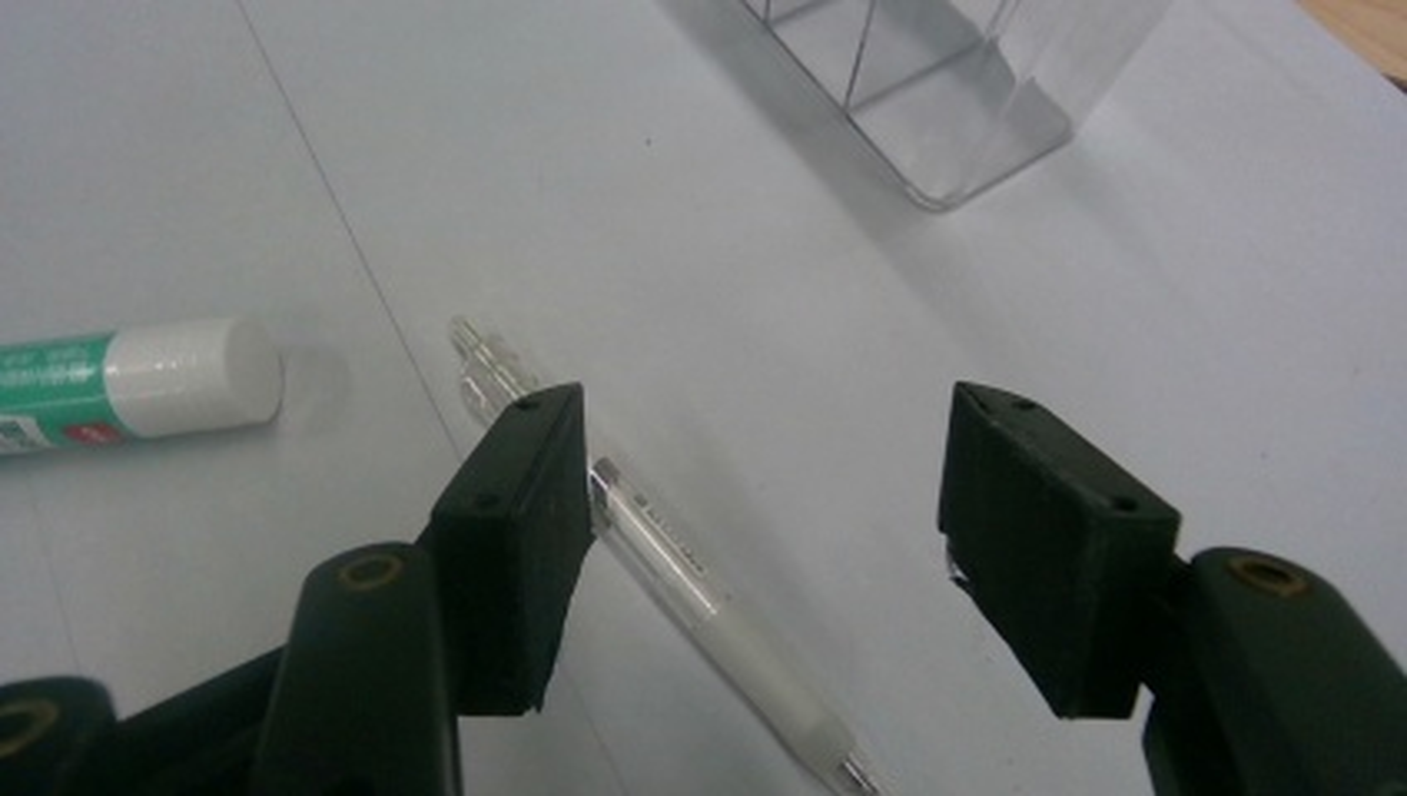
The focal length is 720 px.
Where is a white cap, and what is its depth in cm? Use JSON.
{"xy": [194, 373], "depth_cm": 15.7}
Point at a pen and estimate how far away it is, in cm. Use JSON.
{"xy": [725, 628], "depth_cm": 16.0}
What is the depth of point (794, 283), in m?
0.194
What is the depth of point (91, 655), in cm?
15.8
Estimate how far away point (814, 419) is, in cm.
18.1
